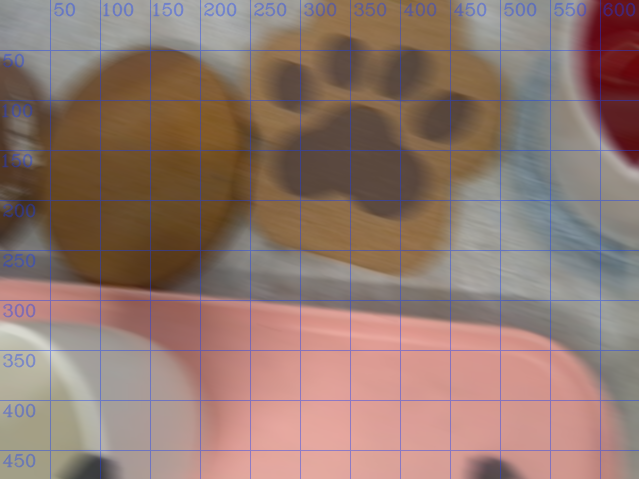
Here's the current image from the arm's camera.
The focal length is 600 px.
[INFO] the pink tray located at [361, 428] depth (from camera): 252 mm
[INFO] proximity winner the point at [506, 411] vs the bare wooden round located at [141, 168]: the point at [506, 411]
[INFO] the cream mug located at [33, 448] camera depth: 242 mm
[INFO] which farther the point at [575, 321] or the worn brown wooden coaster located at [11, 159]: the worn brown wooden coaster located at [11, 159]
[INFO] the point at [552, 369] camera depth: 237 mm
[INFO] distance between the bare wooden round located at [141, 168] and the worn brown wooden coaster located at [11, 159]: 73 mm
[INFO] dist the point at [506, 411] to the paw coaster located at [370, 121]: 119 mm
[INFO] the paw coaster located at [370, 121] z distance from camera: 260 mm
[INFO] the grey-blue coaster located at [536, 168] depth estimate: 243 mm
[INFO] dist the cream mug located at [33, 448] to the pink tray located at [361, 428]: 127 mm
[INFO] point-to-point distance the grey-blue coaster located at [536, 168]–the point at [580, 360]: 69 mm
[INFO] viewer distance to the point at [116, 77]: 286 mm
